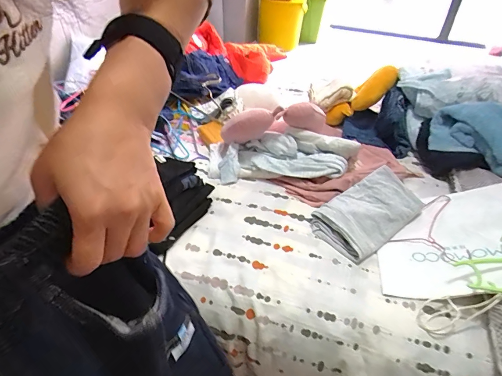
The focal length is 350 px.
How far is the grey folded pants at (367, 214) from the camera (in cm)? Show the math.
Endpoints: (329, 244), (401, 181)
True size ≈ 23.0 cm
Apparent size = √((401 − 329)² + (244 − 181)²) = 96 px
Distance from the camera = focal length × true size / apparent size = 350 × 23.0 / 96 = 83.9 cm
